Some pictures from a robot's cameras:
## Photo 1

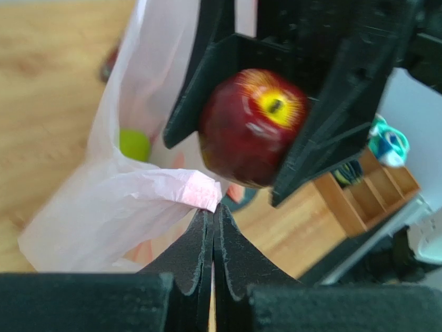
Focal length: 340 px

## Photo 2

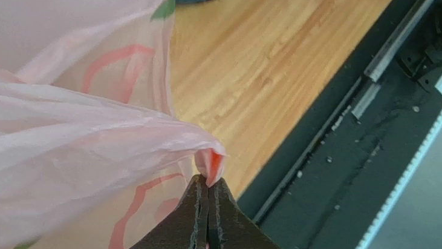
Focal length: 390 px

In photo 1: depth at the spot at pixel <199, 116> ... 22.3 cm
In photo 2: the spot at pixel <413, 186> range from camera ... 50.6 cm
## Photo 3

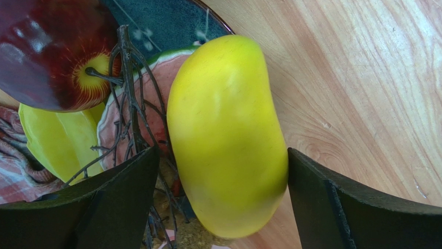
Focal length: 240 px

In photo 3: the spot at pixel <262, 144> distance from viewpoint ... 11.7 cm
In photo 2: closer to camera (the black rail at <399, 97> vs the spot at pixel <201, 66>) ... the spot at pixel <201, 66>
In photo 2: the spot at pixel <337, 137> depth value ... 46.8 cm
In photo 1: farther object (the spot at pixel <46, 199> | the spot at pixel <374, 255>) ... the spot at pixel <374, 255>
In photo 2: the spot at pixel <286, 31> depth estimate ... 45.5 cm
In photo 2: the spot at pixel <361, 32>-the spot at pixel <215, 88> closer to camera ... the spot at pixel <215, 88>
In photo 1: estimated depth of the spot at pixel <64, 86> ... 59.6 cm
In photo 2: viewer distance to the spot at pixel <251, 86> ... 43.1 cm
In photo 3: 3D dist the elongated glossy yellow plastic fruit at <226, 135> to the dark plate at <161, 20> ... 9.2 cm
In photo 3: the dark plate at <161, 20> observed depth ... 15.4 cm
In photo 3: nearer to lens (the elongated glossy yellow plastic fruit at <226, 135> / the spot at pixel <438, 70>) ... the elongated glossy yellow plastic fruit at <226, 135>
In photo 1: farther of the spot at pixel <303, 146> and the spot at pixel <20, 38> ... the spot at pixel <20, 38>
